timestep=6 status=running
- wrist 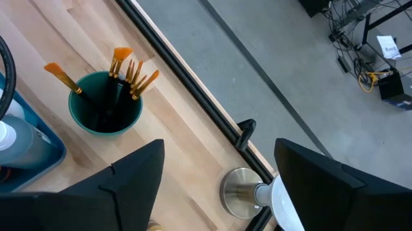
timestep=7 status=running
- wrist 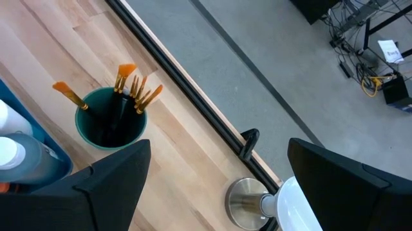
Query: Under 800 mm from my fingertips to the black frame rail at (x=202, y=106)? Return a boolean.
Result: True
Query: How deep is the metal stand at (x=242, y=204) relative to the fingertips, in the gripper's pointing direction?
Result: 229 mm
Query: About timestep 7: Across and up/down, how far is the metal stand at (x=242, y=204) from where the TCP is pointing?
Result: Right 62 mm / down 258 mm
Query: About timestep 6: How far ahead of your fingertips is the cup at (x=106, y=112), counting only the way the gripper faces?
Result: 204 mm
